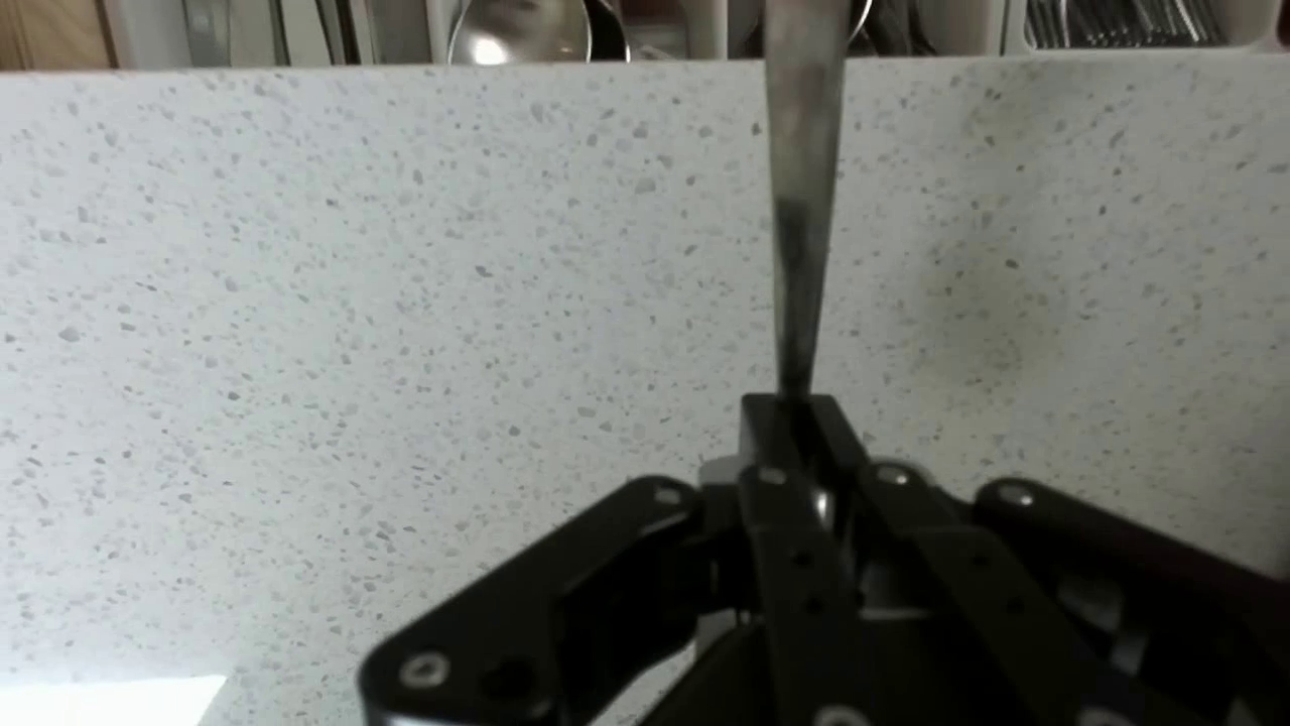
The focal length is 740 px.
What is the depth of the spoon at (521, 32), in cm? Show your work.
True size ≈ 5.5 cm
Endpoints: (454, 32), (590, 32)
Size in pixels = 590 − 454 = 136 px
Depth = focal length × true size ÷ size in pixels = 740 × 5.5 ÷ 136 = 29.9 cm
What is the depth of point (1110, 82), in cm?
21.6
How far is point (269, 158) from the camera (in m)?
0.20
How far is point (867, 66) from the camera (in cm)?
20.8
